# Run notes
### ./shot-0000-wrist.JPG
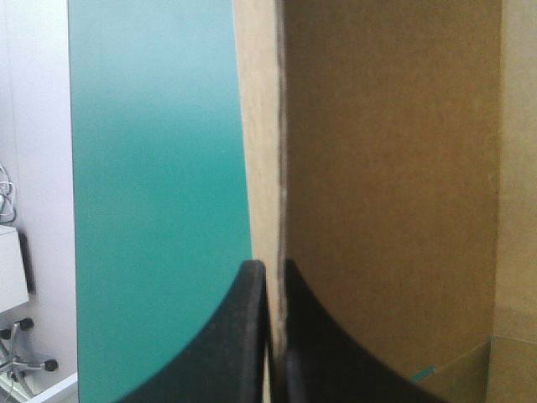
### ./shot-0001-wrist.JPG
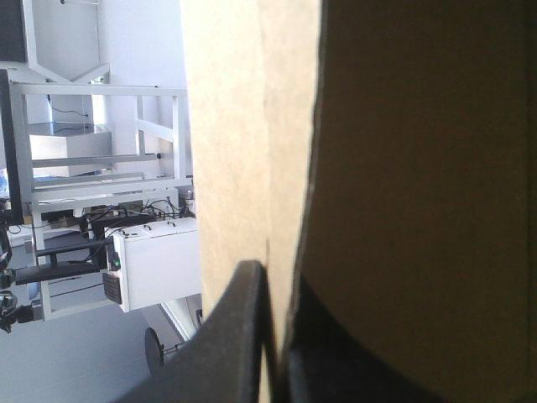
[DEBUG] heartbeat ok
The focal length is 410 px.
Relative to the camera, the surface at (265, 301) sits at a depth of 10 cm.
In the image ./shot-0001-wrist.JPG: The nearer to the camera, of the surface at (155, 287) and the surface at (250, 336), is the surface at (250, 336).
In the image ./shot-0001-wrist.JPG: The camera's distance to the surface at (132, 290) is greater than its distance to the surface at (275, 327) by 325 cm.
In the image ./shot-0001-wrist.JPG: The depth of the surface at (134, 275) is 335 cm.
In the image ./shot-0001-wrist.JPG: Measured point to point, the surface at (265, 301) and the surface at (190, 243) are 351 cm apart.
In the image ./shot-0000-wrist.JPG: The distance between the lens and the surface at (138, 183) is 48 cm.
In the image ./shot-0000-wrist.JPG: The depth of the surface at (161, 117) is 44 cm.
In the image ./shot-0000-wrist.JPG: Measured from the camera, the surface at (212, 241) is 43 cm away.
